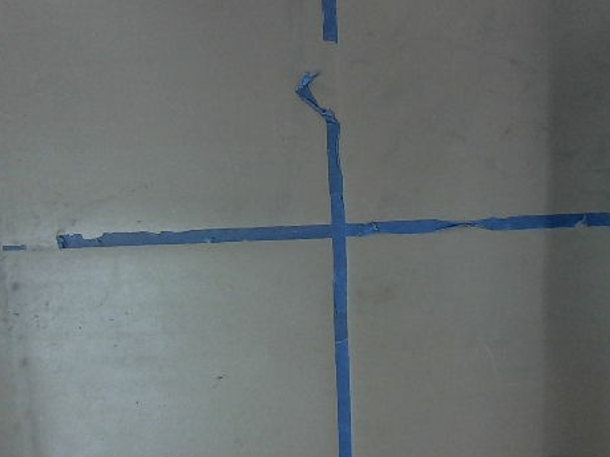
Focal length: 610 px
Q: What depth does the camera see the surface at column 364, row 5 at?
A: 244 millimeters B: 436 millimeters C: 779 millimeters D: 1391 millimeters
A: B
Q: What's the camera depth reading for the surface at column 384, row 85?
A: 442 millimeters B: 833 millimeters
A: A
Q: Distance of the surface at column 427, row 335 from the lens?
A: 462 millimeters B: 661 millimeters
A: A
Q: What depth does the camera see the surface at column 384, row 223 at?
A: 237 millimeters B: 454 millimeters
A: B
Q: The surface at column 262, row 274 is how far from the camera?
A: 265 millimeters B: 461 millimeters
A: B
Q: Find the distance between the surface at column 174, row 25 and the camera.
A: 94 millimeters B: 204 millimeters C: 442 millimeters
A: C
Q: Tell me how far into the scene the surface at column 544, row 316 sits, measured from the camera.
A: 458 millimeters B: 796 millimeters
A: A
